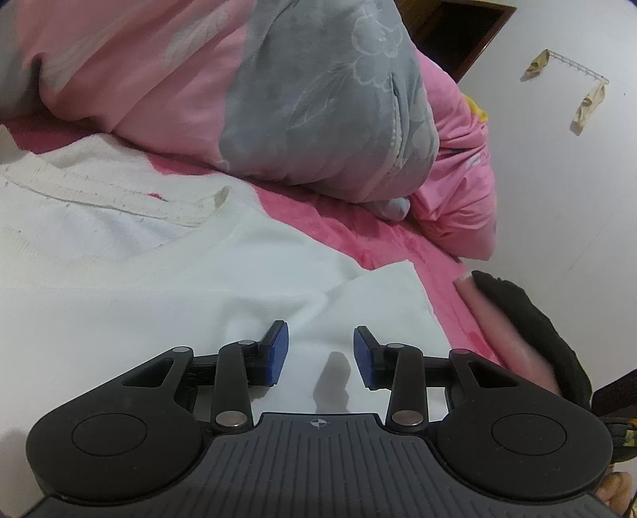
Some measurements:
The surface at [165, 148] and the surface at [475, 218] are 0.517 metres apart.
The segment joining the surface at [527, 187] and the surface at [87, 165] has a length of 1.521 metres.
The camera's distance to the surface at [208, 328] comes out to 0.129 metres.
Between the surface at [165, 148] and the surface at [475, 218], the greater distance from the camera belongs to the surface at [475, 218].
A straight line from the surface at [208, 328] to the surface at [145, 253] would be 0.049 metres long.
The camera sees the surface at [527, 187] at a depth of 1.119 metres.
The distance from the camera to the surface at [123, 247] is 0.126 metres.
